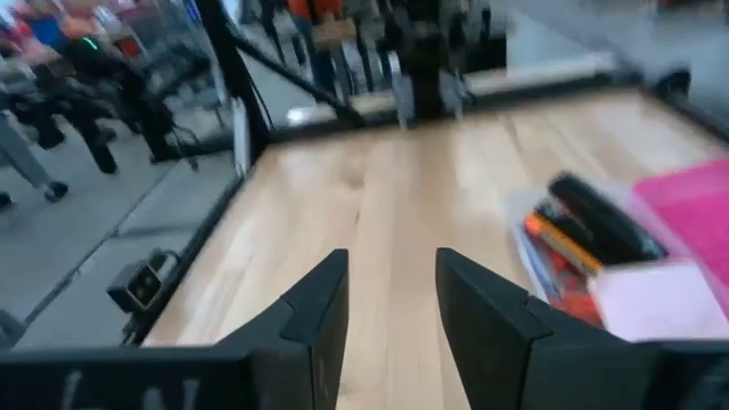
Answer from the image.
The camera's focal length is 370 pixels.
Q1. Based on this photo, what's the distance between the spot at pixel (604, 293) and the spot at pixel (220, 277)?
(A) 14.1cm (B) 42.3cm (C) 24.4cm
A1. B

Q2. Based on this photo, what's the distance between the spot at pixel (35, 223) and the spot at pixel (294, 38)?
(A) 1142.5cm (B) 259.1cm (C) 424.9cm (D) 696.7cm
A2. B

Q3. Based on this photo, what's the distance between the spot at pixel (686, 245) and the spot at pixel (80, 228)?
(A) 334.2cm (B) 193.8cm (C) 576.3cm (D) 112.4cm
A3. A

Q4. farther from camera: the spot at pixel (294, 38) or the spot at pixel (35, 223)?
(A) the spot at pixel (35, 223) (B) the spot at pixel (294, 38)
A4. A

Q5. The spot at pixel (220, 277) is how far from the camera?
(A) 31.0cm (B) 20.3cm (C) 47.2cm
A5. C

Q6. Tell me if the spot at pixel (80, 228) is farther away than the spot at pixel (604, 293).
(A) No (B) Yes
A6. B

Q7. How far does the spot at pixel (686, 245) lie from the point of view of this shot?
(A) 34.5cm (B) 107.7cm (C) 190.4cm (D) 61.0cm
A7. A

